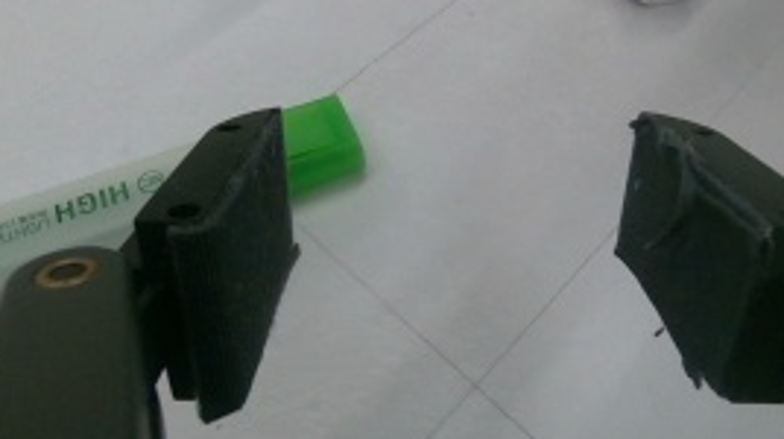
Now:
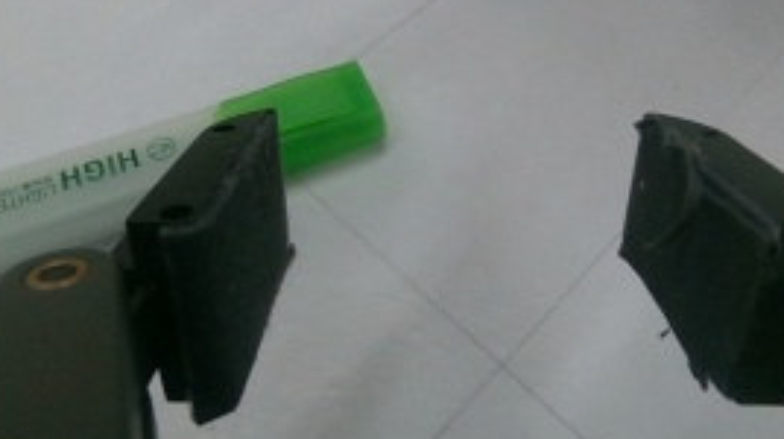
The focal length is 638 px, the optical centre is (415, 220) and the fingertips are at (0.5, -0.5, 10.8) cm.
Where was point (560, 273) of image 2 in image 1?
[532, 295]
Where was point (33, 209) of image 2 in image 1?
[29, 241]
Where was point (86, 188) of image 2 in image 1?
[79, 221]
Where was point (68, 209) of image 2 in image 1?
[62, 241]
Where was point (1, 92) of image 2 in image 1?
[1, 128]
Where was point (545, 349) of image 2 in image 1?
[517, 369]
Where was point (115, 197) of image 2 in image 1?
[107, 229]
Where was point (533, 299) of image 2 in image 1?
[507, 321]
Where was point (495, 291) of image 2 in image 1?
[470, 313]
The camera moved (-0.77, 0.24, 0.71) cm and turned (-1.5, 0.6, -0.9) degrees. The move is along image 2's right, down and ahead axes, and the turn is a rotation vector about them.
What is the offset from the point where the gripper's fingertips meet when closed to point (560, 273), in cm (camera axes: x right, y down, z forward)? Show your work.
Match in image 1: (532, 295)
Lens distortion: small
Corrected for the turn = (532, 295) rotated by (1.5, -0.6, 0.9) degrees = (524, 280)
Parallax in x = 524 − 560 = -36 px
Pixels from centre = 524 − 415 = 109 px
Depth = (focal length × move right − pixels from centre × move ahead) ÷ parallax = (638 × (-0.77) − 109 × 0.71) ÷ (-36) = (-491.26 − 77.39) ÷ (-36) = -568.65 ÷ (-36) = 15.8 cm
Right of the camera = (x − centre x) × depth ÷ focal length = (560 − 415) × 15.8 ÷ 638 = 3.6 cm
Down from the camera = (y − centre y) × depth ÷ focal length = (273 − 220) × 15.8 ÷ 638 = 1.3 cm
Offset = (right, down, depth) − fingertips = (3.6, 1.3, 15.8) − (0.5, -0.5, 10.8) = (3.1, 1.8, 5.0) cm
Would the fingertips close on that exact spot? no
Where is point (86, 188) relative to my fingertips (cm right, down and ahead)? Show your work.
Match in image 1: (79, 221)
Lens distortion: small
Corrected for the turn = (79, 221) rotated by (1.5, -0.6, 0.9) degrees = (70, 199)
Parallax in x = 70 − 86 = -16 px
Pixels from centre = 70 − 415 = -345 px
Depth = (focal length × move right − pixels from centre × move ahead) ÷ parallax = (638 × (-0.77) − (-345) × 0.71) ÷ (-16) = (-491.26 − (-244.95)) ÷ (-16) = -246.31 ÷ (-16) = 15.4 cm
Right of the camera = (x − centre x) × depth ÷ focal length = (86 − 415) × 15.4 ÷ 638 = -7.9 cm
Down from the camera = (y − centre y) × depth ÷ focal length = (188 − 220) × 15.4 ÷ 638 = -0.8 cm
Offset = (right, down, depth) − fingertips = (-7.9, -0.8, 15.4) − (0.5, -0.5, 10.8) = (-8.4, -0.3, 4.6) cm
Would the fingertips close on that exact spot? no
